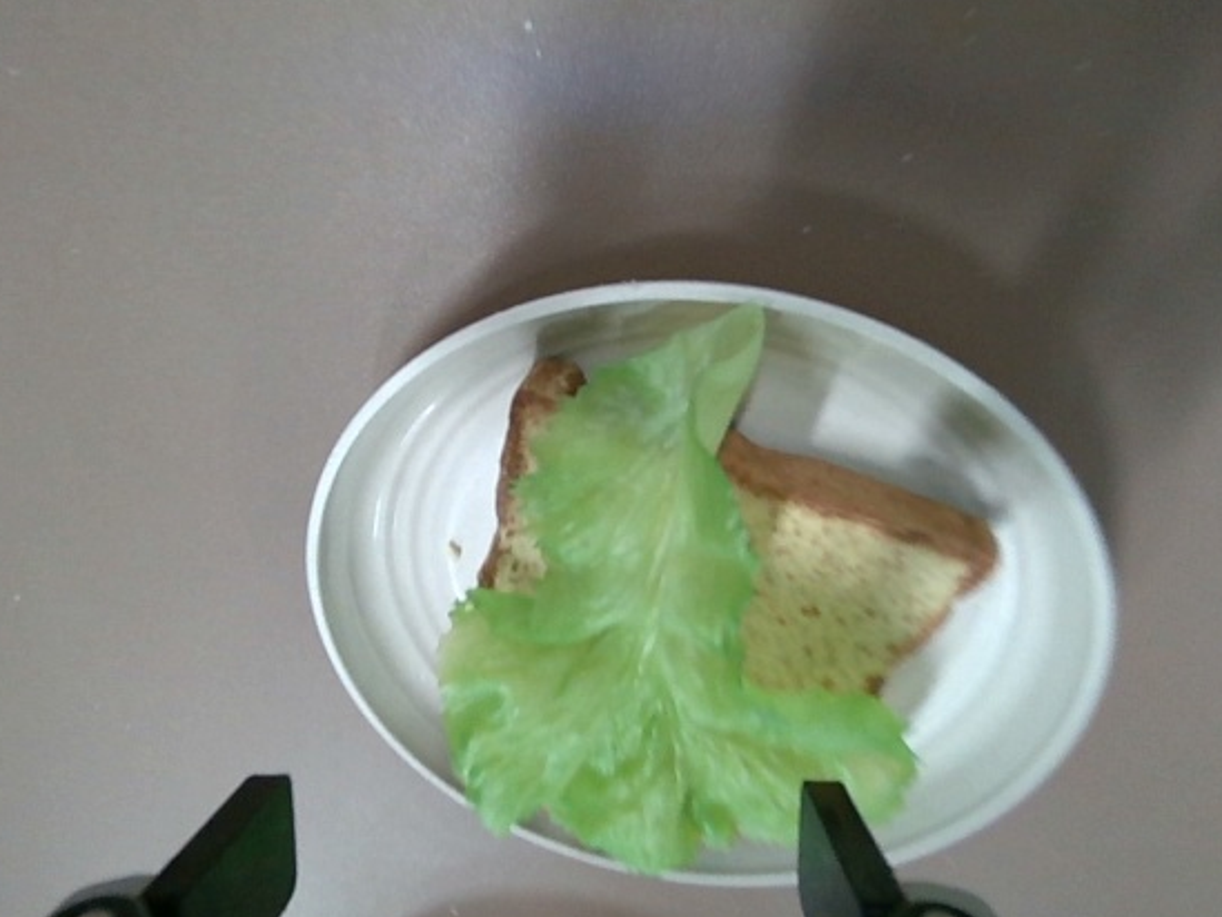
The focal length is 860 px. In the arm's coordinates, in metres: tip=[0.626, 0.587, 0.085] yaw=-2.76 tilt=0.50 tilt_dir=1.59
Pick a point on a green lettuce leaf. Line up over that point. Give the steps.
Green lettuce leaf: at (599, 704)
Where the gripper would land: (608, 612)
Gap right in the picture: about -0.002 m
Gap up in the picture: about -0.028 m
Picture right, in the arm's axes = (cos(yaw), sin(yaw)) = (cos(-2.76), sin(-2.76)) = (-0.928, -0.372)
Picture up, in the arm's axes = (-sin(yaw), cos(yaw)) = (0.372, -0.928)
Move = gap right * picture right + gap up * picture up = -0.002 * (-0.928, -0.372) + (-0.028) * (0.372, -0.928) = (-0.009, 0.027) m
Goal = tip + move = (0.626, 0.587) + (-0.009, 0.027) = (0.617, 0.614) m
Length of the move = sqrt((-0.009)^2 + 0.027^2) = 0.028 m
Lined up to begin with (within 0.02 m)? 0.028 >= 0.02, so no
